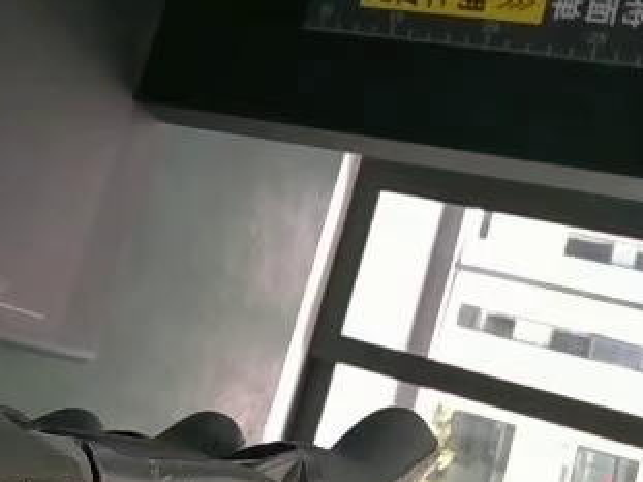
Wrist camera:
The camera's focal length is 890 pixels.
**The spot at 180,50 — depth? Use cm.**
47.8 cm

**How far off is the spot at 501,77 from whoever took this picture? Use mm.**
418 mm

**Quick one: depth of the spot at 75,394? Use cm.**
53.0 cm

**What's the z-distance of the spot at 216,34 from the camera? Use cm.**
47.4 cm

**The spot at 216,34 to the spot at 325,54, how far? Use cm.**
6.5 cm

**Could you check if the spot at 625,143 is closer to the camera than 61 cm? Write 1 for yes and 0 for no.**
1

